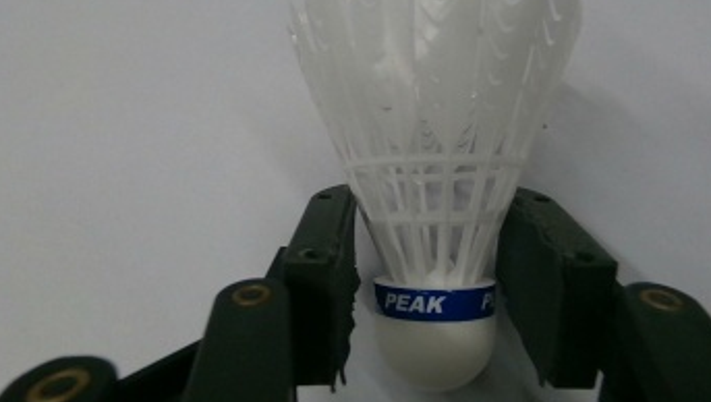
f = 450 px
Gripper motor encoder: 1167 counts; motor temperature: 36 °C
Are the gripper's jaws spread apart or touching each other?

Spread apart

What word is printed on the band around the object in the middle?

PEAK

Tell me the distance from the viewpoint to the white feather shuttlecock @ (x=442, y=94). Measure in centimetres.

The white feather shuttlecock @ (x=442, y=94) is at a depth of 6.7 cm.

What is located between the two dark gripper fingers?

A white shuttlecock

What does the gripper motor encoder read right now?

The gripper motor encoder reads 1167 counts.

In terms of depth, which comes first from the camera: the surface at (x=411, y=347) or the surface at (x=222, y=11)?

Of the surface at (x=411, y=347) and the surface at (x=222, y=11), the lower depth value goes to the surface at (x=411, y=347).

